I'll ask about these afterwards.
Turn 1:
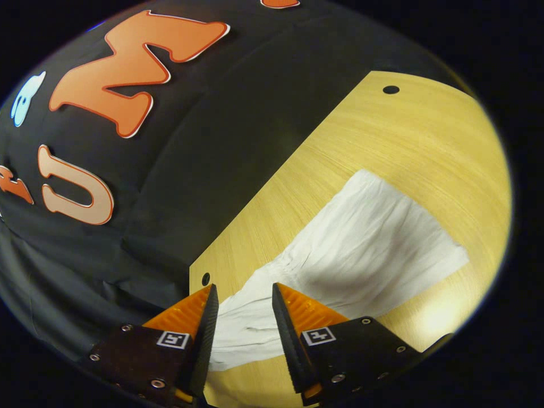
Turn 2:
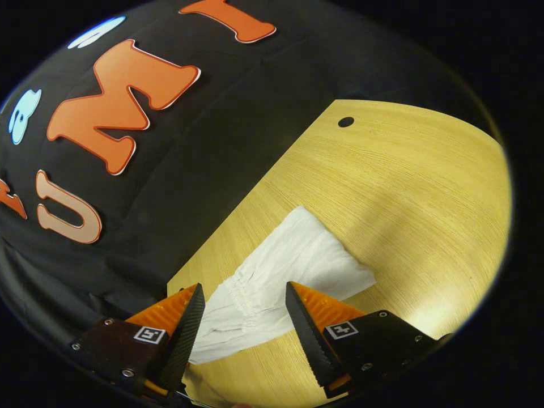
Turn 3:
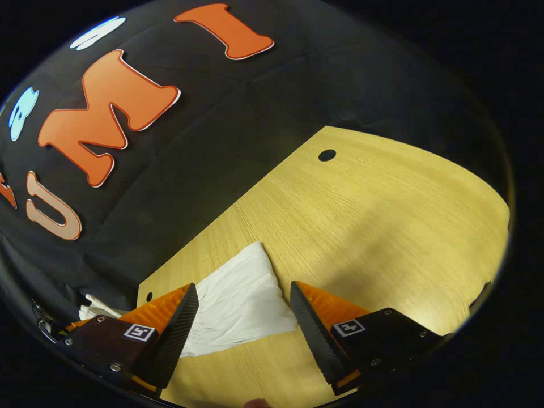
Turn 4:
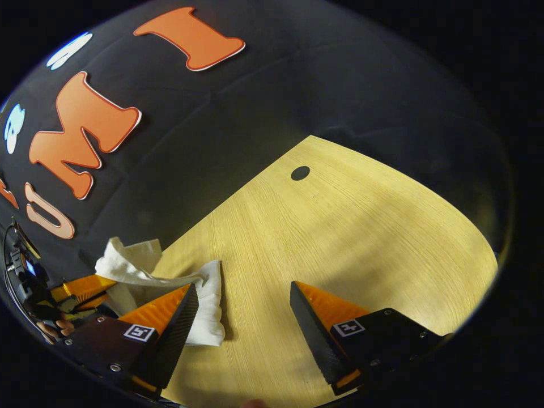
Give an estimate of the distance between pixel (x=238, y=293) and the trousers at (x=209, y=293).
6.1cm

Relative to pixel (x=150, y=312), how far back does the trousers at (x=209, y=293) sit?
23.0cm

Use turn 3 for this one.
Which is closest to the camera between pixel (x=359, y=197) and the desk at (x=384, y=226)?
the desk at (x=384, y=226)

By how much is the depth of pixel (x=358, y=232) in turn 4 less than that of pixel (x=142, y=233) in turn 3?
18.5cm

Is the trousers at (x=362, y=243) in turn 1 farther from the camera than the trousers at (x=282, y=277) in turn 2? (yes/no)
no

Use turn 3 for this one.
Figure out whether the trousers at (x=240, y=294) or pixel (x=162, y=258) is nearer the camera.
the trousers at (x=240, y=294)

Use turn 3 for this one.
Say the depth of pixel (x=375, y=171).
36.5cm

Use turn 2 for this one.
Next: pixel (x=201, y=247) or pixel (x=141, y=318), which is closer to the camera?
pixel (x=141, y=318)

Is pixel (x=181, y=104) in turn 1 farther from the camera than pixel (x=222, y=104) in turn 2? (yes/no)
no

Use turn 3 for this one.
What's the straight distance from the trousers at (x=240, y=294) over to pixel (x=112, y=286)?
71.2cm

